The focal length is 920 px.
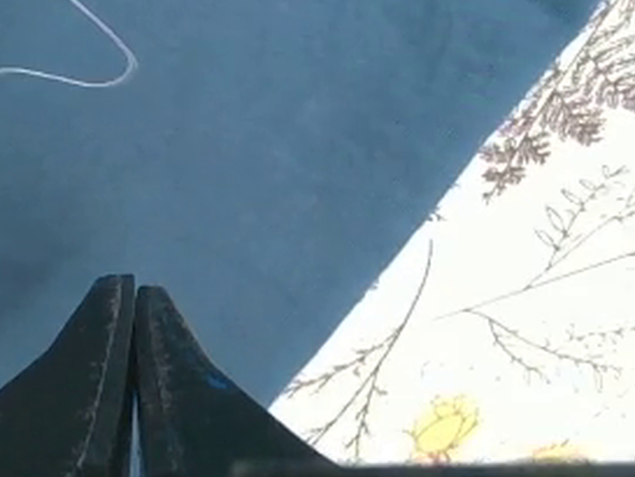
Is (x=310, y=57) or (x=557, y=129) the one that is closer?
(x=310, y=57)

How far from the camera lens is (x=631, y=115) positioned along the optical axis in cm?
19.5

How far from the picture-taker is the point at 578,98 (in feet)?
0.621

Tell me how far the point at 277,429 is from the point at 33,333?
0.316 ft

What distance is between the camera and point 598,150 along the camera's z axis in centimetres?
19.8

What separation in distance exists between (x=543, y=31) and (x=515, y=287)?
2.38 inches

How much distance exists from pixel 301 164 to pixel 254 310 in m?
0.031

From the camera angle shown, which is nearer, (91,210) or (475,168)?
(91,210)

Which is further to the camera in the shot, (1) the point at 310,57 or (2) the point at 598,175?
(2) the point at 598,175

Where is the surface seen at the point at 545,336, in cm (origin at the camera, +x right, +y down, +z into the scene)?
(5.1, 2.2, 22.4)

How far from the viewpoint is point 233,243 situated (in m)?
0.168

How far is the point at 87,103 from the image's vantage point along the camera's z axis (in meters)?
0.150

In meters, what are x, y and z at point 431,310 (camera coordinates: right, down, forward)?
(0.024, 0.016, 0.209)

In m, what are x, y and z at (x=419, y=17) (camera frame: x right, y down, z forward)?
(0.018, -0.039, 0.166)

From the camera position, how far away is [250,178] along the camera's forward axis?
16.4 centimetres

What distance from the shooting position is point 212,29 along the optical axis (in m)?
0.154

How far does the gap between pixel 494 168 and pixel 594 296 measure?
0.047 meters

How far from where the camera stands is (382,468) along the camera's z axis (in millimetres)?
36

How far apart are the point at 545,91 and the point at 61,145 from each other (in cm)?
9.4

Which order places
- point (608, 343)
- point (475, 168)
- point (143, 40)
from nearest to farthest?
point (143, 40)
point (475, 168)
point (608, 343)

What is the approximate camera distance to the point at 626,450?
25.4cm

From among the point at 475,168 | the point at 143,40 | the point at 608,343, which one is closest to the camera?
the point at 143,40

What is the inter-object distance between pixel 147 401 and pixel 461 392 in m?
0.140
